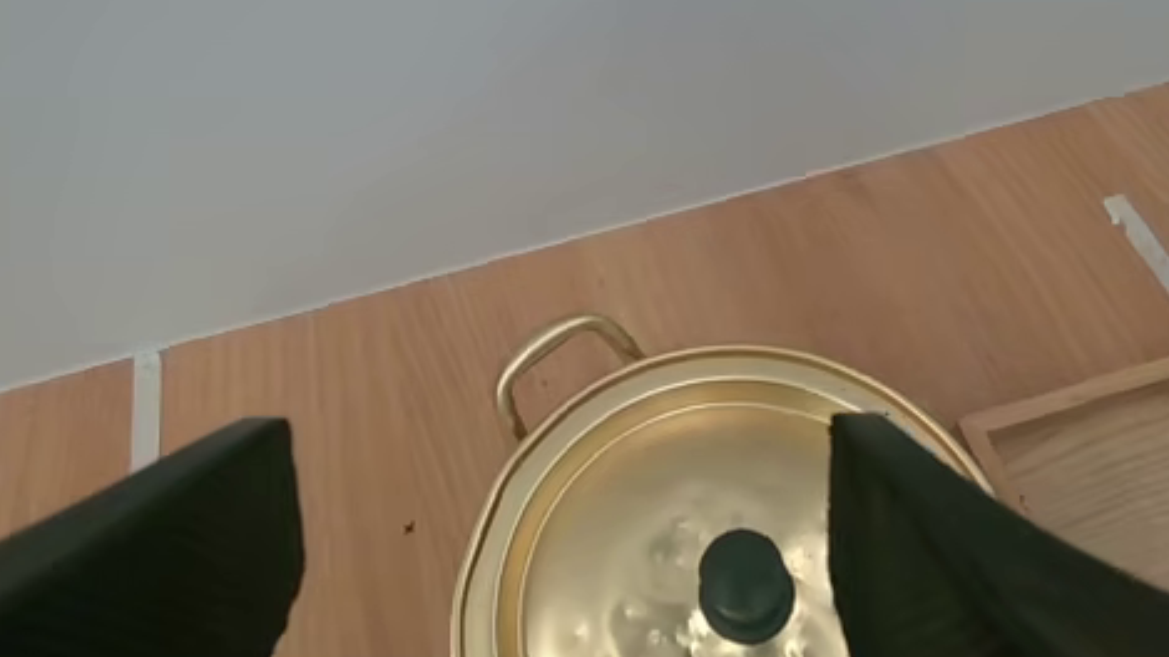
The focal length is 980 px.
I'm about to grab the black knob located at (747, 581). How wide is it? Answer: ~26 millimetres.
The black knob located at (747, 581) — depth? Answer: ~264 millimetres.
